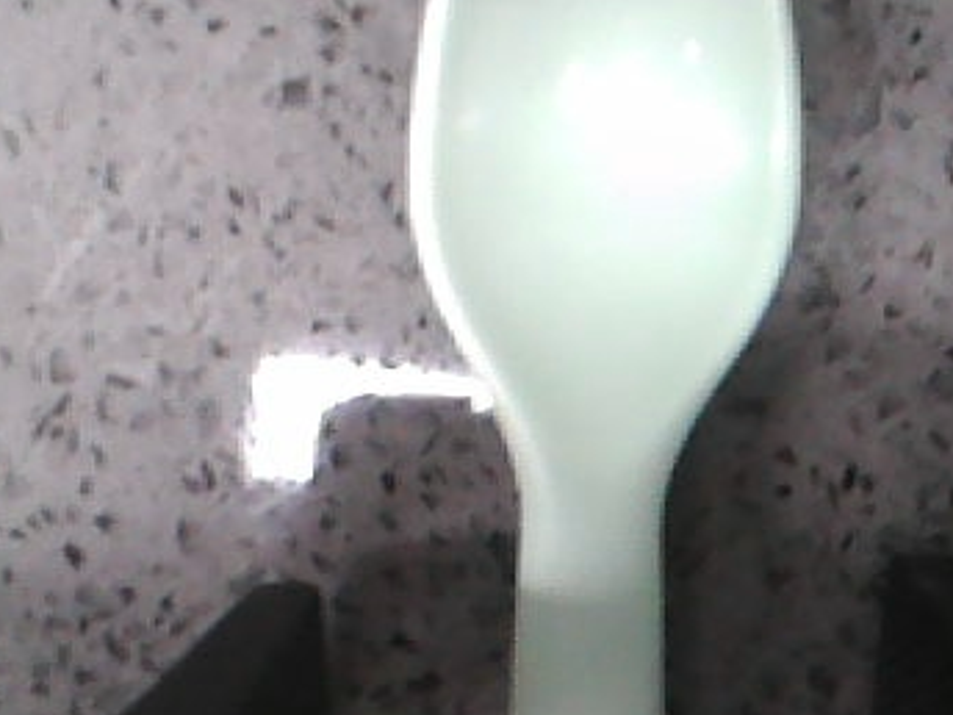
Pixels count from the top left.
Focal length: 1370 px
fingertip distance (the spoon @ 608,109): 4.8 cm
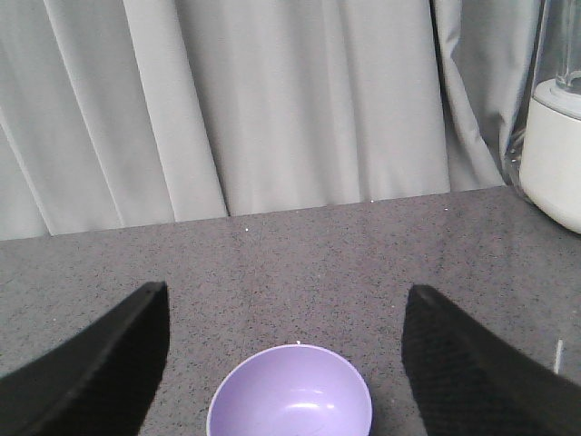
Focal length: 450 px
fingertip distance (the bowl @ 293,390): 33.1 cm
